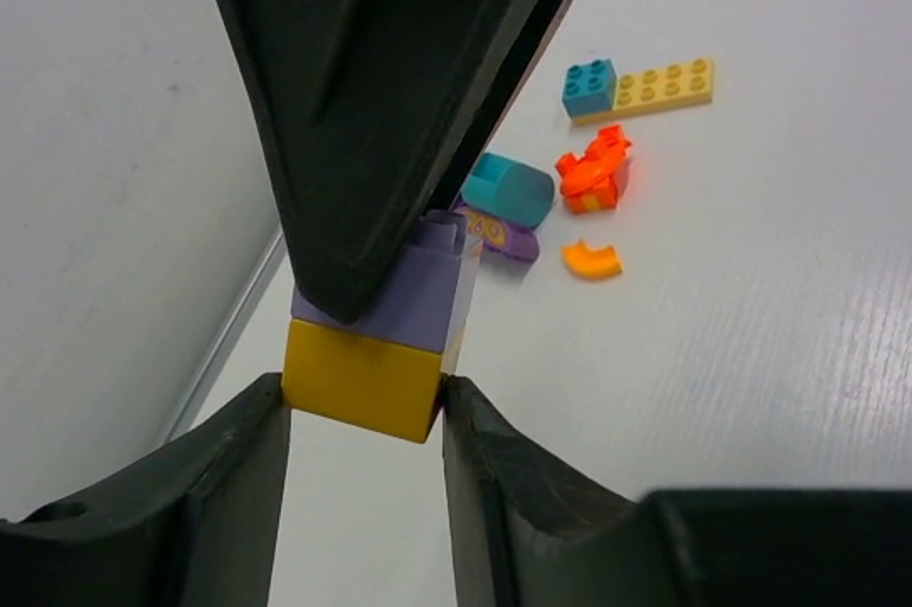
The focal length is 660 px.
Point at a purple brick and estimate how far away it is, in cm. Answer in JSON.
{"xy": [421, 310], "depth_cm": 12.7}
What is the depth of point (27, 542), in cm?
4.3
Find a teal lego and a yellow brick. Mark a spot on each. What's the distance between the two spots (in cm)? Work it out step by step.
Teal lego: at (507, 189), depth ≈ 42.3 cm
Yellow brick: at (678, 84), depth ≈ 44.0 cm
Offset in the image plane ≈ 14.1 cm
Depth offset = 44.0 - 42.3 = 1.7 cm
Total distance = √(offset in the image plane² + depth offset²) = √(14.1² + 1.7²) = 14.2 cm
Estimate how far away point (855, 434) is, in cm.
30.0
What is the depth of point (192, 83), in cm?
57.5
